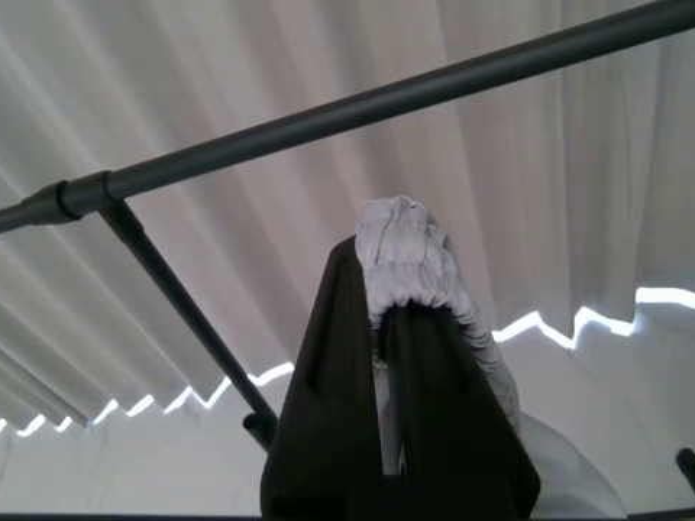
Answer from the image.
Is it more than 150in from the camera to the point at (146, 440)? No
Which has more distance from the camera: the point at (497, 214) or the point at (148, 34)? The point at (497, 214)
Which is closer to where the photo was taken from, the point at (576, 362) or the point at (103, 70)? The point at (103, 70)
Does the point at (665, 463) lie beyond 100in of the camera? No
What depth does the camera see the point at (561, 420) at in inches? 49.4in
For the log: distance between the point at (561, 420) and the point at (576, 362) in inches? 7.6in
